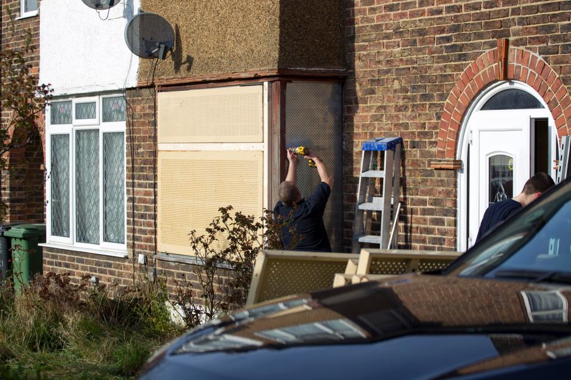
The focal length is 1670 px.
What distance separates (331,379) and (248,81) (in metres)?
14.4

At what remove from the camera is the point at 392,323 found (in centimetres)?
514

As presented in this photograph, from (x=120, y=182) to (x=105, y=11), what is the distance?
238 centimetres

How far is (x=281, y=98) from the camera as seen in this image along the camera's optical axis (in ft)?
59.6

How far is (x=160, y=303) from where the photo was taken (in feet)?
68.0

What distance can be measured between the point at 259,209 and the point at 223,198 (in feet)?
3.51

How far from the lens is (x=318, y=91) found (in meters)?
18.5

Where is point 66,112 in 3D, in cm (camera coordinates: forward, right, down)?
(2473, -324, -115)

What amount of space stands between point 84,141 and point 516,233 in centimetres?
1777

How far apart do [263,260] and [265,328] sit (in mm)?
4161

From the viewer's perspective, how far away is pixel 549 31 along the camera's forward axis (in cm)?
1523

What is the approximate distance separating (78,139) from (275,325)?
1910 cm

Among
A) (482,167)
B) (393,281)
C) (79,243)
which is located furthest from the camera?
(79,243)

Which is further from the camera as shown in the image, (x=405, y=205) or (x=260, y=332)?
(x=405, y=205)

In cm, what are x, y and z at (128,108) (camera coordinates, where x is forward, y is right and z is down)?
(2245, -210, -109)

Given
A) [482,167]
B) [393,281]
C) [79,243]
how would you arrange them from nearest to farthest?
[393,281], [482,167], [79,243]

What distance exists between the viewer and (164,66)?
21172mm

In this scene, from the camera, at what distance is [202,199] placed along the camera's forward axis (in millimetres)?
20234

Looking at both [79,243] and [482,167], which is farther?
[79,243]

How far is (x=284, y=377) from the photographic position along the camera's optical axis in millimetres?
4625

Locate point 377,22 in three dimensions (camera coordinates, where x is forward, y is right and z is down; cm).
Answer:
(1795, 99, -180)

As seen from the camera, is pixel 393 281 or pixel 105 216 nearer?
pixel 393 281

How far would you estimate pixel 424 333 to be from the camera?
4902 mm
